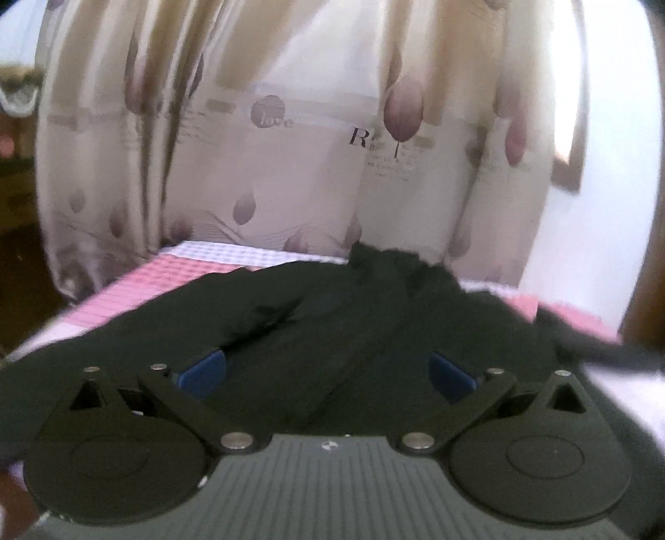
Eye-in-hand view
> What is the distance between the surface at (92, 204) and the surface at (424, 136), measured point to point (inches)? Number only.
34.3
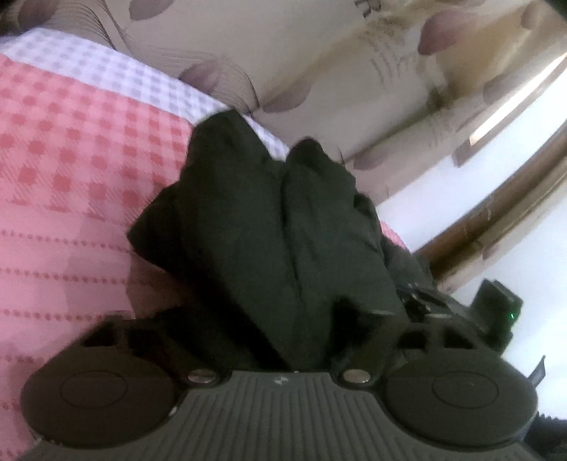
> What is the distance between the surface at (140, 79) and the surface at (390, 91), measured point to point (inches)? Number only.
15.7
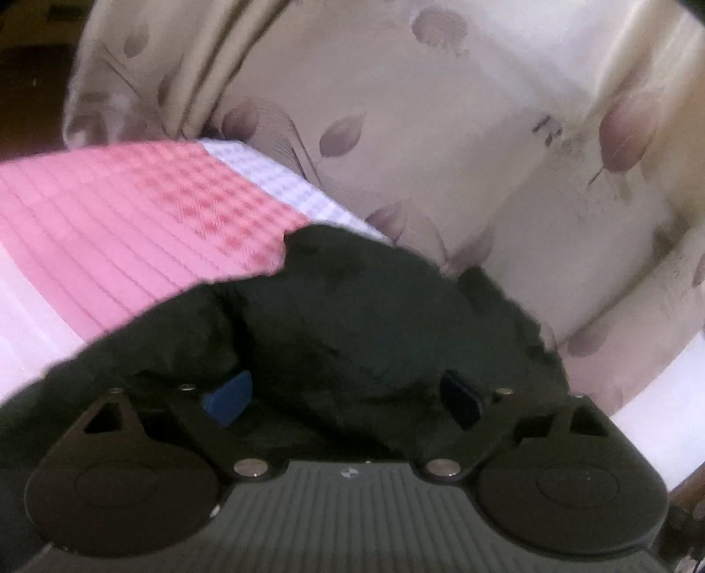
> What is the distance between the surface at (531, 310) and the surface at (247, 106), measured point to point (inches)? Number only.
21.1
